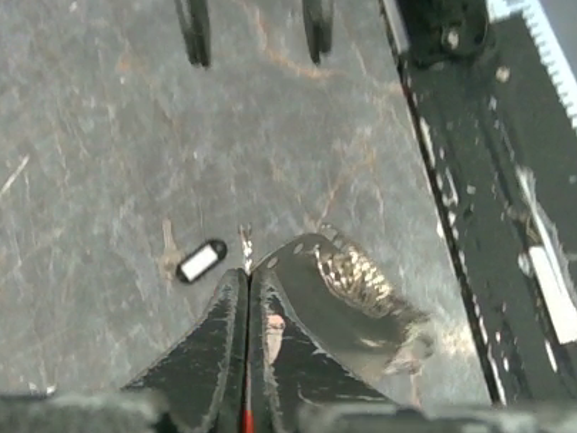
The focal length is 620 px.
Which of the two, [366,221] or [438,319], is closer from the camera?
[438,319]

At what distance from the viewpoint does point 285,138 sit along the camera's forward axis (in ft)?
1.789

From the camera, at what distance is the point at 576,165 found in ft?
1.564

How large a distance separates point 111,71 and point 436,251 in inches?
14.89

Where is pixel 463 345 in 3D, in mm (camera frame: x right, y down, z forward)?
(122, 90, 438)

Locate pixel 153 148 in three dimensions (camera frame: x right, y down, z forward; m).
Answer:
(-0.128, -0.064, 0.573)

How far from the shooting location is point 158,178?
555mm

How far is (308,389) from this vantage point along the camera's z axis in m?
0.081

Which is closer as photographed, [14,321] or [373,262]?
[373,262]

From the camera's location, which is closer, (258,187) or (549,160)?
(549,160)

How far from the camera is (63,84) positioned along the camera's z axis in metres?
0.636

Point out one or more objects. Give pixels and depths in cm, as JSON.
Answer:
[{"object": "small black-headed key", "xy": [204, 261], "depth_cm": 50.5}, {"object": "black base rail", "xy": [499, 221], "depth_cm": 47.1}]

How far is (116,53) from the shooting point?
2.097ft

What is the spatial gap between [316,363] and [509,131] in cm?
45.3

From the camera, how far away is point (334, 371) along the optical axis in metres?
0.089

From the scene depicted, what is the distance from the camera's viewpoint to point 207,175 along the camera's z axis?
0.546 meters

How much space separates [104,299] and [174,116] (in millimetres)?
187

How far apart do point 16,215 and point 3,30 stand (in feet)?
0.854
